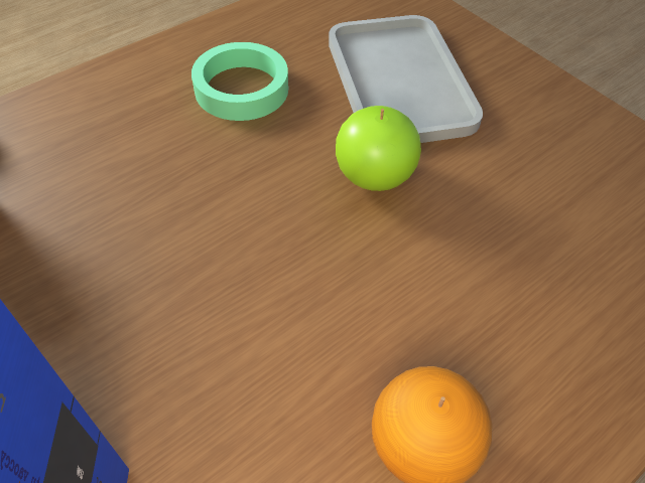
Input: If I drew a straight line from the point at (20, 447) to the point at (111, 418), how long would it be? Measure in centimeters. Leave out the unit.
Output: 18.6
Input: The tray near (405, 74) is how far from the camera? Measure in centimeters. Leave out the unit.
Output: 68.2
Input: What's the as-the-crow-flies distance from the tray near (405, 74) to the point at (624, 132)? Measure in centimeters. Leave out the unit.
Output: 23.7
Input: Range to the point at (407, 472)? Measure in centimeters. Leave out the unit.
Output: 38.0
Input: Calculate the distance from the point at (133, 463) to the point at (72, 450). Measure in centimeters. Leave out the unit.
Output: 11.3
